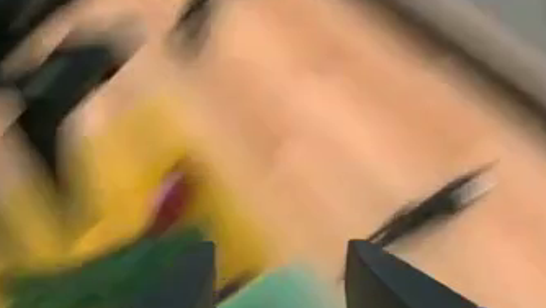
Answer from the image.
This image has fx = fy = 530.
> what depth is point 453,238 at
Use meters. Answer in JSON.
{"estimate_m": 0.386}
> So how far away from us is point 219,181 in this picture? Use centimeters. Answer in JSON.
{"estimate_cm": 45.1}
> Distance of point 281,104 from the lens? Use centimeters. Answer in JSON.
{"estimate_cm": 47.4}
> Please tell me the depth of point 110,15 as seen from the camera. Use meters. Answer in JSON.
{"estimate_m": 0.582}
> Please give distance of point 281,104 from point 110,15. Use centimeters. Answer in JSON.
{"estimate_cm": 24.3}
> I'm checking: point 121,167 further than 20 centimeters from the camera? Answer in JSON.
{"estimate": true}
